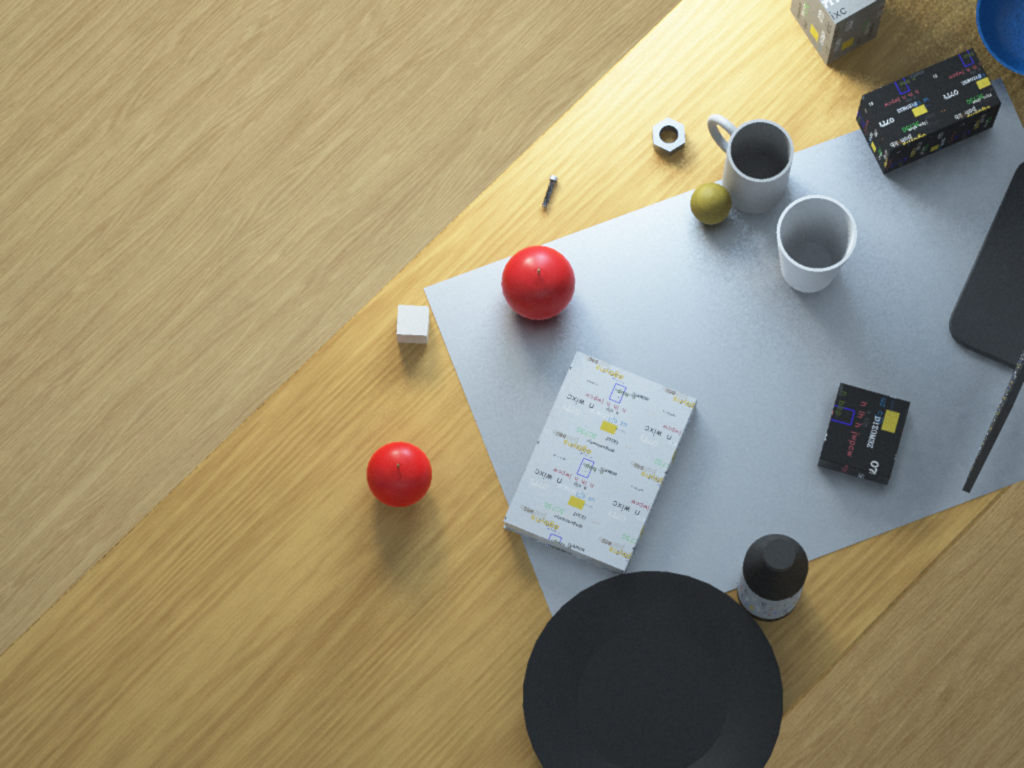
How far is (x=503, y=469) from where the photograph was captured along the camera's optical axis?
370.2 centimetres

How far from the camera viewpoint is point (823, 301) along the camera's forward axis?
3.749 meters

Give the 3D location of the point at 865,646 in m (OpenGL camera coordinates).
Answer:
(0.427, -0.317, -4.438)

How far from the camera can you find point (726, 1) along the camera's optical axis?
3.837 meters

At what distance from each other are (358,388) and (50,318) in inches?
36.48

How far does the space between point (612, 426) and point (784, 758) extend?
2.802 feet

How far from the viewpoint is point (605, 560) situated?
11.969 ft

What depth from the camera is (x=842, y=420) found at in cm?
368.4

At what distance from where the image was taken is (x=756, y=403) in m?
3.720

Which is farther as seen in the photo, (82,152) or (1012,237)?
(82,152)

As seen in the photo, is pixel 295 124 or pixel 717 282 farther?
pixel 295 124

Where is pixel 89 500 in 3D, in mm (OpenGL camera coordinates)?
(-516, -142, -4487)

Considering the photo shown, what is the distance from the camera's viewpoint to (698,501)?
3693 millimetres

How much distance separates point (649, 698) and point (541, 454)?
0.266m

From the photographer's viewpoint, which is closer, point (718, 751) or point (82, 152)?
point (718, 751)

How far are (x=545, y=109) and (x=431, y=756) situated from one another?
1.231 meters

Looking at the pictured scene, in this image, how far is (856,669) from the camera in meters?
4.430
